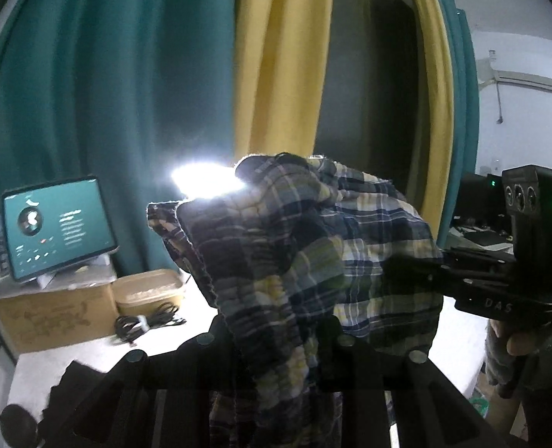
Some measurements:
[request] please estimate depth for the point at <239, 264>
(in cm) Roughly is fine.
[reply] Looks like 7 centimetres.
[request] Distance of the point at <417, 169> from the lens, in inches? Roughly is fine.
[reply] Roughly 35 inches.
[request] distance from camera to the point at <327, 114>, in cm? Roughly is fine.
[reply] Around 77 centimetres.
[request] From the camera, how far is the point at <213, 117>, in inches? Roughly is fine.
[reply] About 16 inches.
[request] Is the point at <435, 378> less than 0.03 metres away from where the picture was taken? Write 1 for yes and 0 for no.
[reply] 0
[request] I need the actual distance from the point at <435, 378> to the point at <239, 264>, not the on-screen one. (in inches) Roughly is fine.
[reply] About 3 inches, straight-line.
